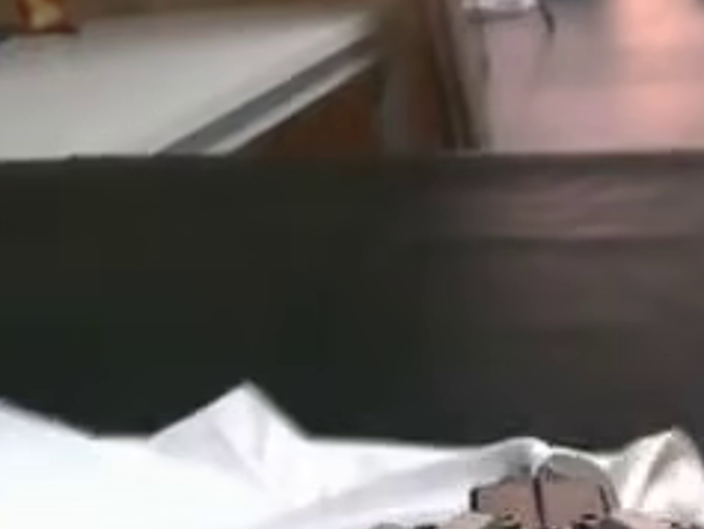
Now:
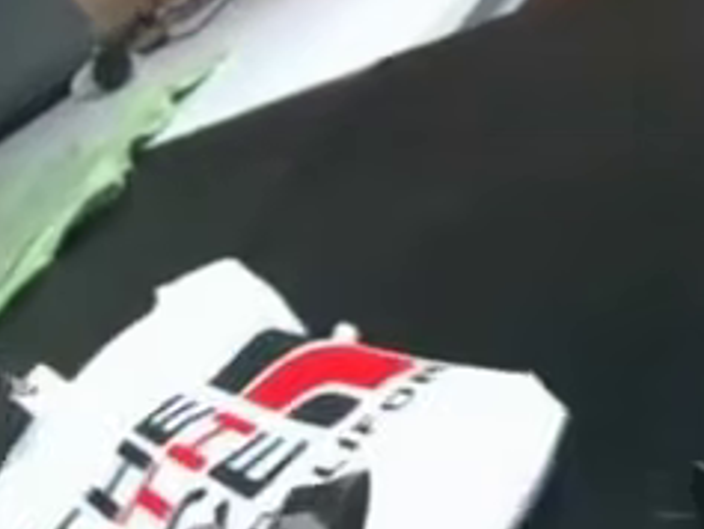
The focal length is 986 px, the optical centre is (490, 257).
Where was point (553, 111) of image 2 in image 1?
[185, 241]
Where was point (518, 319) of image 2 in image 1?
[68, 389]
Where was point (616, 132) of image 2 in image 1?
[219, 270]
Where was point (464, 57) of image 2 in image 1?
[143, 177]
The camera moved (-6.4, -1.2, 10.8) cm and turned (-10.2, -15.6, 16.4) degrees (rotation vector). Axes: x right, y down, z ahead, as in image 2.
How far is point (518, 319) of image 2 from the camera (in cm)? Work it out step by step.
In image 1: (68, 389)
Lens distortion: small
Without the rotation = (68, 389) rotated by (10.2, 15.6, -16.4) degrees = (385, 279)
Shift in x = 385 − 518 = -133 px
Pixels from centre = 385 − 490 = -105 px
Depth = (focal length × move right − pixels from centre × move ahead) / shift = (986 × (-6.4) − (-105) × 10.8) / (-133) = (-6310.4 − (-1134)) / (-133) = -5176.4 / (-133) = 38.9 cm
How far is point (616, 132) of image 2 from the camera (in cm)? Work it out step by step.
In image 1: (219, 270)
Lens distortion: small
Without the rotation = (219, 270) rotated by (10.2, 15.6, -16.4) degrees = (479, 134)
Shift in x = 479 − 616 = -137 px
Pixels from centre = 479 − 490 = -11 px
Depth = (focal length × move right − pixels from centre × move ahead) / shift = (986 × (-6.4) − (-11) × 10.8) / (-137) = (-6310.4 − (-118.8)) / (-137) = -6191.6 / (-137) = 45.2 cm
